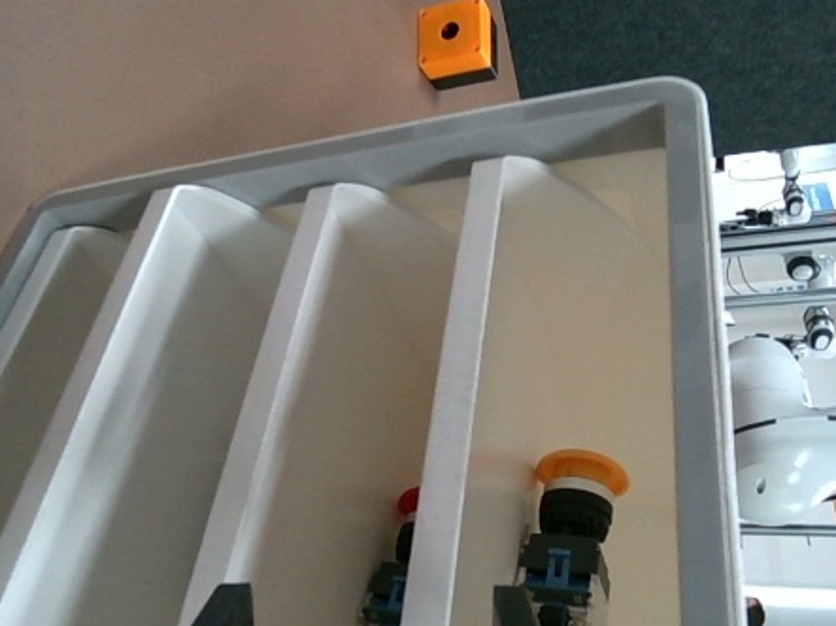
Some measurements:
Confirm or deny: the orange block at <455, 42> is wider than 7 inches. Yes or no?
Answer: no
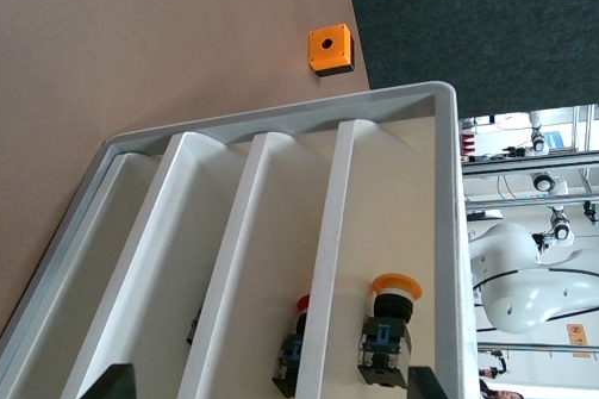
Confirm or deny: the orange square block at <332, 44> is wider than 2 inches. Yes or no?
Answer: yes
